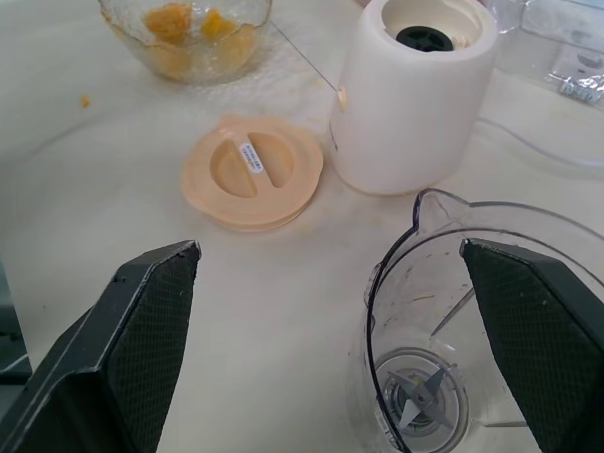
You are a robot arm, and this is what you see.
depth at the point at <356, 130>	33.9 cm
the point at <520, 396> distance to camera	7.7 cm
which nearer the point at <188, 23> or the point at <234, 34>	the point at <234, 34>
sensor-to-point at <204, 7> distance	49.8 cm
